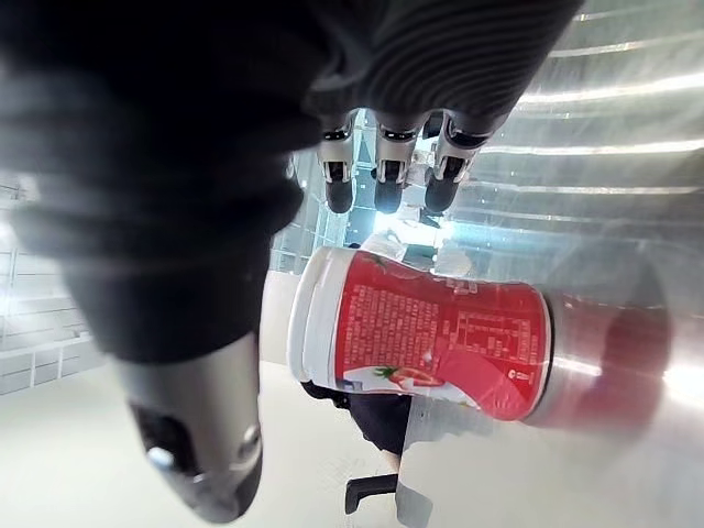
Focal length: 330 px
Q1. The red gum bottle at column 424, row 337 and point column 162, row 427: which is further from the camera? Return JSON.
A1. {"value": "red gum bottle at column 424, row 337"}

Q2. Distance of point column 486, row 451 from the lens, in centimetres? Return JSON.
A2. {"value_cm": 20.0}

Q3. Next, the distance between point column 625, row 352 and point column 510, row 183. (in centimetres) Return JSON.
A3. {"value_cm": 16.4}

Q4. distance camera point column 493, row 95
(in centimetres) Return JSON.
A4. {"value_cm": 8.1}

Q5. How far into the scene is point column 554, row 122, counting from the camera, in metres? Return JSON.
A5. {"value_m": 0.192}

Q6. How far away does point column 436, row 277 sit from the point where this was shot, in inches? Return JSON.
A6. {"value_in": 4.4}

